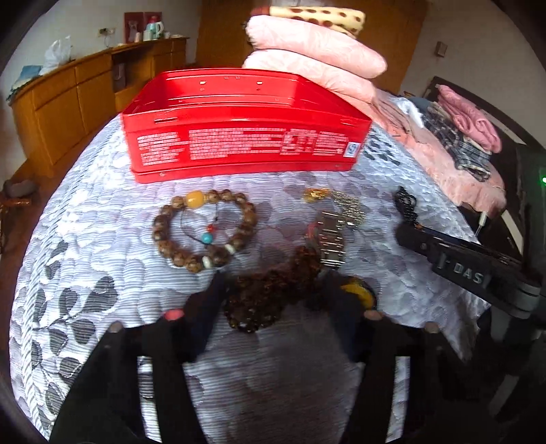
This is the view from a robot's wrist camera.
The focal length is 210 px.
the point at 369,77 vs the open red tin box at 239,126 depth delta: 0.597 metres
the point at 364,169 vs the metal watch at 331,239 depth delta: 0.104 metres
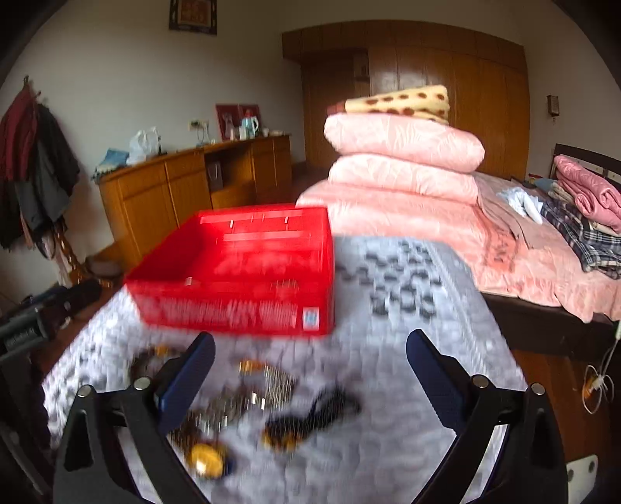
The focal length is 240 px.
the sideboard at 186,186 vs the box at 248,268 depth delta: 1.192 metres
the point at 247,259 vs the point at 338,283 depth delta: 0.068 metres
